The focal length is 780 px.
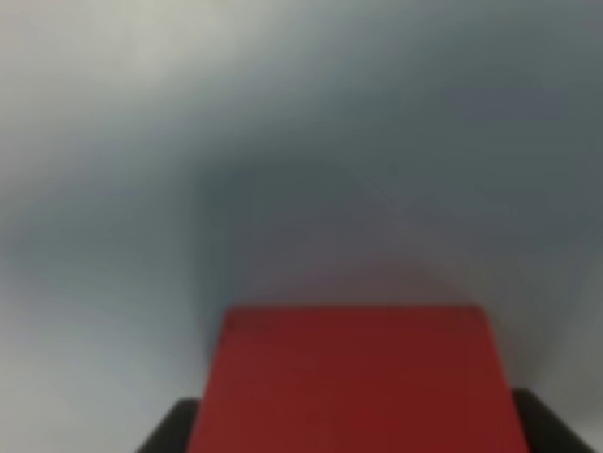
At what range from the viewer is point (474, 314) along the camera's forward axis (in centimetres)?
11.7

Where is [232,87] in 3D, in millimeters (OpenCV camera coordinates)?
(-9, -18, 104)

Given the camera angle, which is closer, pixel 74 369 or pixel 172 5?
pixel 172 5

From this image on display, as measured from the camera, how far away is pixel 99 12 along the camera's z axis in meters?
0.101

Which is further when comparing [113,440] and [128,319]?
[128,319]

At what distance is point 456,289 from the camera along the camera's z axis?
0.116m

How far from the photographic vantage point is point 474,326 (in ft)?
0.377

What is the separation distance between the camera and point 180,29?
101 millimetres

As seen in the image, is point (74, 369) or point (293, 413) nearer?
point (293, 413)

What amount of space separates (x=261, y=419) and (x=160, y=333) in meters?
0.028

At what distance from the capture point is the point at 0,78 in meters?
0.106

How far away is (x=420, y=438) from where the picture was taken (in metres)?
0.098

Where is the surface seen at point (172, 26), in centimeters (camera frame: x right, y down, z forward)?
(-1.6, -2.5, 10.1)

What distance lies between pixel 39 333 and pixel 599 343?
0.087 metres

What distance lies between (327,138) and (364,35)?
1.5 centimetres

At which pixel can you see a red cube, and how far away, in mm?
(358, 430), 100 mm

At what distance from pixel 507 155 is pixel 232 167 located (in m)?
0.038

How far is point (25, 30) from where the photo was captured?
0.336 ft
